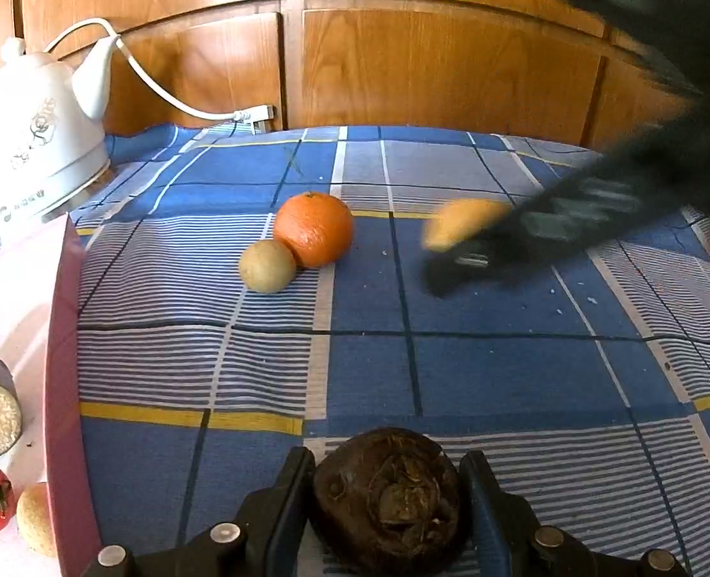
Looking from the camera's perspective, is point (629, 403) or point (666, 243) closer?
point (629, 403)

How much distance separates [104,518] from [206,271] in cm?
13.4

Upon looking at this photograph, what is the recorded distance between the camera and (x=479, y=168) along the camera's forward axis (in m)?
0.33

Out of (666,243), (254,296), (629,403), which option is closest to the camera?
(629,403)

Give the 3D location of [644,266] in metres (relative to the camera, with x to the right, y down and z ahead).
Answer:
(0.205, -0.025, 0.226)

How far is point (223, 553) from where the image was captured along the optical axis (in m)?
0.06

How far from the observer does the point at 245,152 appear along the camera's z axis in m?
0.35

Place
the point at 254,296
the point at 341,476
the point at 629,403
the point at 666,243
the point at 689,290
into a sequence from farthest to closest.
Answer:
1. the point at 666,243
2. the point at 689,290
3. the point at 254,296
4. the point at 629,403
5. the point at 341,476

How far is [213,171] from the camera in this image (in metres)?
0.31

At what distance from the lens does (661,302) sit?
195 millimetres

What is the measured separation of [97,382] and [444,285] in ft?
0.49

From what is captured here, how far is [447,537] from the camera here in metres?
0.08

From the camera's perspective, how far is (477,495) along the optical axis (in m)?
0.08

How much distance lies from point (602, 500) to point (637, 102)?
541 mm

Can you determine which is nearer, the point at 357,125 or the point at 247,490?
the point at 247,490

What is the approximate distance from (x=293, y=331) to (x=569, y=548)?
0.436 feet

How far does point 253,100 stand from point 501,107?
0.969ft

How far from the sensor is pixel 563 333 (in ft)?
0.56

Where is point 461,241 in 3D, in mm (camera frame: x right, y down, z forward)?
(36, -17, 131)

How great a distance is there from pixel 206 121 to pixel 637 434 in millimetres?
504

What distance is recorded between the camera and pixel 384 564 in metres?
0.08

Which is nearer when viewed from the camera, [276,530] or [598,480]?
[276,530]

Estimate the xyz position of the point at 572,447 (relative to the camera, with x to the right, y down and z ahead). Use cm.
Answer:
(8.0, 5.6, 11.9)
